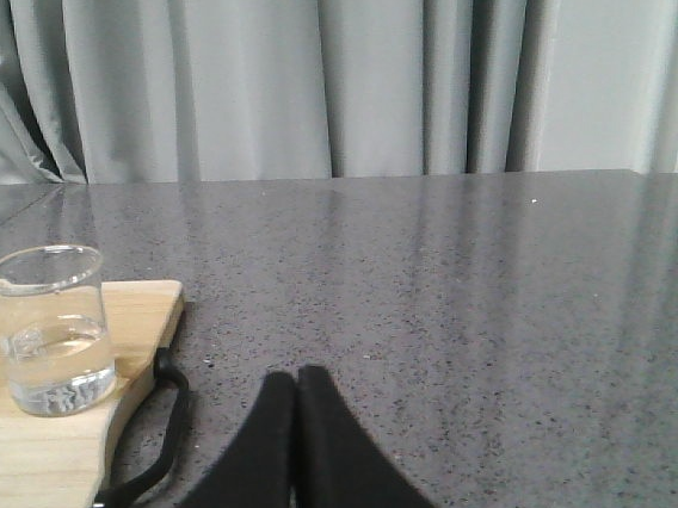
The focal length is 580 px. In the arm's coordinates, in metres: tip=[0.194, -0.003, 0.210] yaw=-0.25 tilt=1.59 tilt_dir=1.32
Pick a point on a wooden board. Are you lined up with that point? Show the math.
Wooden board: at (7, 478)
Going straight down, the gripper lands: below the picture
Gap right in the picture ≈ -0.112 m
Gap up in the picture ≈ 0.077 m
Picture right, in the arm's axes = (cos(yaw), sin(yaw)) = (cos(-0.25), sin(-0.25)) = (0.969, -0.247)
Picture up, in the arm's axes = (-sin(yaw), cos(yaw)) = (0.247, 0.969)
Move = gap right * picture right + gap up * picture up = -0.112 * (0.969, -0.247) + 0.077 * (0.247, 0.969) = (-0.090, 0.102) m
Goal = tip + move = (0.194, -0.003) + (-0.090, 0.102) = (0.104, 0.099) m
Distance to move = sqrt((-0.090)^2 + 0.102^2) = 0.136 m
Lined up (within 0.02 m)? 0.136 >= 0.02, so no
